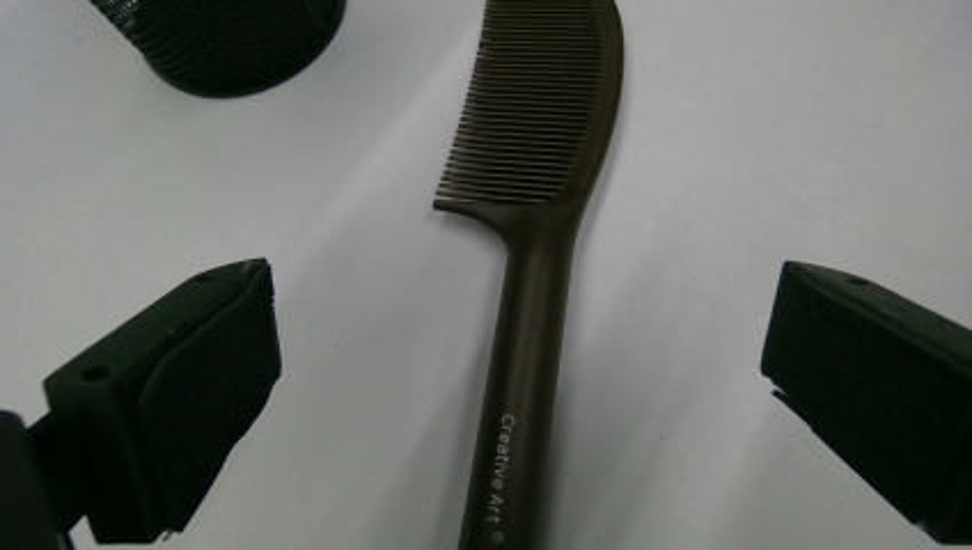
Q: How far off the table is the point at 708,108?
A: It's 0.0 cm up.
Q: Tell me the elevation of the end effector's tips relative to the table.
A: The tips are 3.8 cm up.
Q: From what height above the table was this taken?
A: The camera is at 14.8 cm.
